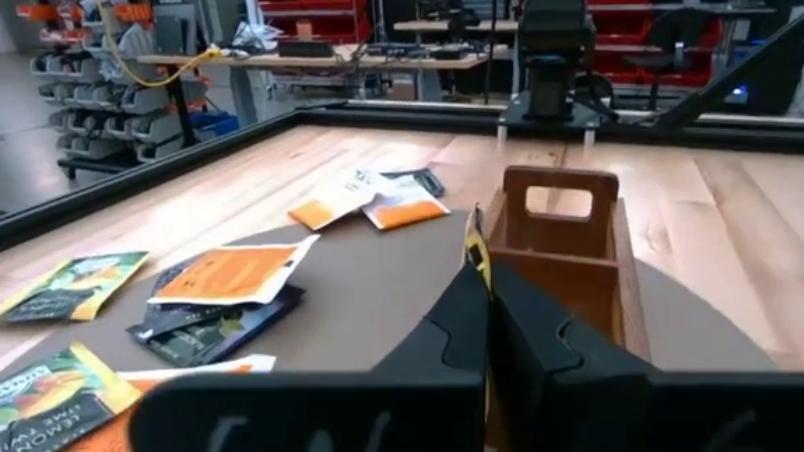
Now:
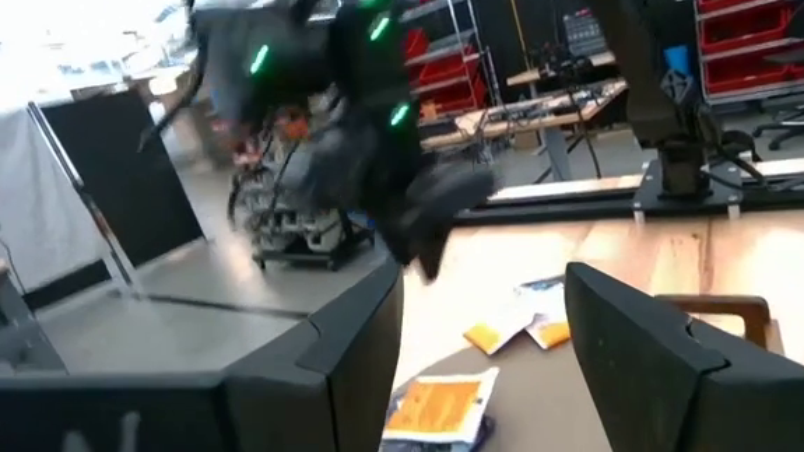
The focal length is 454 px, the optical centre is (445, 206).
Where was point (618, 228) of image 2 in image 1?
[480, 142]
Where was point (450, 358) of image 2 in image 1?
[266, 233]
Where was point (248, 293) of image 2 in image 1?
[42, 198]
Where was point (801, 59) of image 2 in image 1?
[651, 64]
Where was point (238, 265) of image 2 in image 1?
[36, 169]
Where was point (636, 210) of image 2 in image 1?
[501, 125]
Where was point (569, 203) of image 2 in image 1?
[436, 114]
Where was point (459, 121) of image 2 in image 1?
[336, 47]
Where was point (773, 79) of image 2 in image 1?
[627, 79]
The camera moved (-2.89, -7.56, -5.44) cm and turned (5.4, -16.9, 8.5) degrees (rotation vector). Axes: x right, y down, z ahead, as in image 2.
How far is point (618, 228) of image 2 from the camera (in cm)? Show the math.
Same point in image 1: (480, 142)
Lens distortion: small
Without the rotation = (480, 142) rotated by (-5.4, 16.9, -8.5) degrees = (613, 167)
Shift in y = 167 - 228 = -61 px
Pixels from centre = 167 - 206 = -39 px
Depth = (focal length * move down - pixels from centre * move ahead) / shift = (454 * (-7.56) - (-39) * (-5.44)) / (-61) = (-3432.24 - 212.16) / (-61) = -3644.4 / (-61) = 59.7 cm
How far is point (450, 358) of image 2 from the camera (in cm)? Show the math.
Same point in image 1: (266, 233)
Lens distortion: small
Without the rotation = (266, 233) rotated by (-5.4, 16.9, -8.5) degrees = (415, 288)
Shift in y = 288 - 358 = -70 px
Pixels from centre = 288 - 206 = 82 px
Depth = (focal length * move down - pixels from centre * move ahead) / shift = (454 * (-7.56) - 82 * (-5.44)) / (-70) = (-3432.24 - (-446.08)) / (-70) = -2986.16 / (-70) = 42.7 cm
